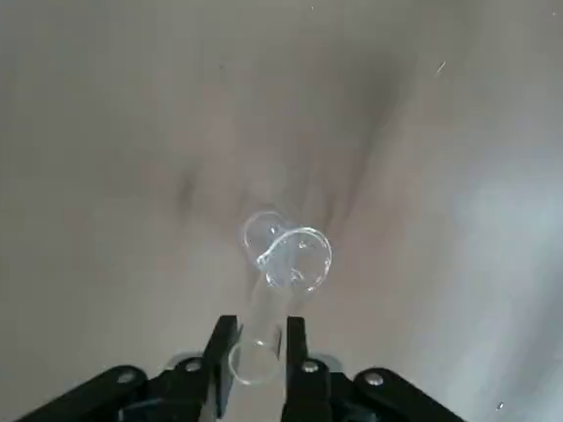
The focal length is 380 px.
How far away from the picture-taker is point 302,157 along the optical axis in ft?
0.957

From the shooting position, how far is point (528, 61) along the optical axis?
1.170 feet

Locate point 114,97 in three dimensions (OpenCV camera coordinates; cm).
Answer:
(-10.2, -6.9, 23.0)

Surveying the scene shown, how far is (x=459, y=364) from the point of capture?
1.456 ft

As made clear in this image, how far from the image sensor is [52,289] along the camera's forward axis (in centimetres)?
24.6

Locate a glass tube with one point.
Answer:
(266, 315)

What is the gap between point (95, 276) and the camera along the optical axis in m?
0.255

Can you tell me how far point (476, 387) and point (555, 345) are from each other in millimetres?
148

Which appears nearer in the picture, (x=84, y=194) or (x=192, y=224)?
(x=84, y=194)

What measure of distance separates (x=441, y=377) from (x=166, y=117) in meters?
0.415

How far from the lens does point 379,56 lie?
11.57 inches

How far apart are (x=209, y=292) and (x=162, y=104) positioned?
142mm

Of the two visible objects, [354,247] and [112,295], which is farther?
[354,247]

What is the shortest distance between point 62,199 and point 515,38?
39.7 centimetres

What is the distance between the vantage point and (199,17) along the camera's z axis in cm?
23.7

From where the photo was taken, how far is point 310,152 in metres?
0.293

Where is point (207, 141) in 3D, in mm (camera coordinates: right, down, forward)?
(-51, -48, 260)

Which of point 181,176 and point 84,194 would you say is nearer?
point 84,194
